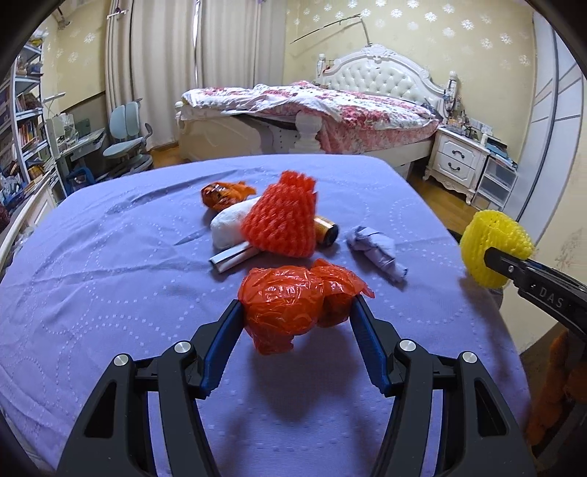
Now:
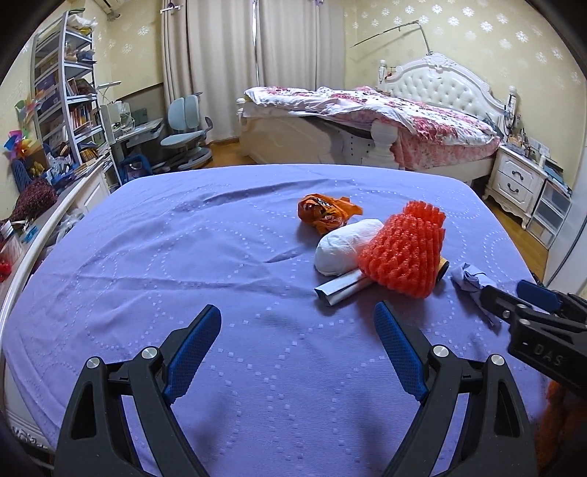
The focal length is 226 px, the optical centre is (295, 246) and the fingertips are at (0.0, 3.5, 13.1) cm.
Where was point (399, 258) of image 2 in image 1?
[266, 220]
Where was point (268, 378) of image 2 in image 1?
[170, 337]
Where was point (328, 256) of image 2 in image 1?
[217, 231]
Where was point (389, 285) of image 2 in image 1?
[261, 245]
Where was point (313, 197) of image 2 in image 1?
[212, 185]
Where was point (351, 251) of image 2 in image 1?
[236, 224]
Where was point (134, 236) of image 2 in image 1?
[76, 239]
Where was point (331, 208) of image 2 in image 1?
[226, 191]
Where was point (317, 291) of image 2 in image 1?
[211, 262]
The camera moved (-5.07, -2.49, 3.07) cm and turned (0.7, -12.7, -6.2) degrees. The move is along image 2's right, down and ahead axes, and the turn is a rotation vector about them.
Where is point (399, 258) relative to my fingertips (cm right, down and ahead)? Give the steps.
Match in image 1: (266, 220)
Lens distortion: too large to triangulate
Estimated depth ≈ 13.8 cm
Right of the camera ≈ 6.9 cm
Down from the camera ≈ 0.8 cm
From the fingertips = (right, down, depth) - fingertips = (6.9, 0.8, 13.8) - (0.0, 3.5, 13.1) = (6.9, -2.7, 0.7) cm
Between the fingers? no
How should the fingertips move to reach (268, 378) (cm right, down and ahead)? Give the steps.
Match in image 1: (170, 337)
Lens distortion: large, but it mostly cancels out here
With the camera's turn undone = (170, 337) rotated by (-0.7, 12.7, 6.2) degrees = (221, 321)
Shift in y = 321 - 378 = -57 px
Pixels from centre = 321 - 246 = 75 px
Depth = (focal length · move down - pixels from centre · move ahead) / shift = (226 · (-2.49) - 75 · 3.07) / (-57) = (-562.74 - 230.25) / (-57) = -792.99 / (-57) = 13.9 cm
Right of the camera ≈ -1.9 cm
Down from the camera ≈ 9.3 cm
From the fingertips = (right, down, depth) - fingertips = (-1.9, 9.3, 13.9) - (0.0, 3.5, 13.1) = (-1.9, 5.8, 0.8) cm
Between the fingers? no
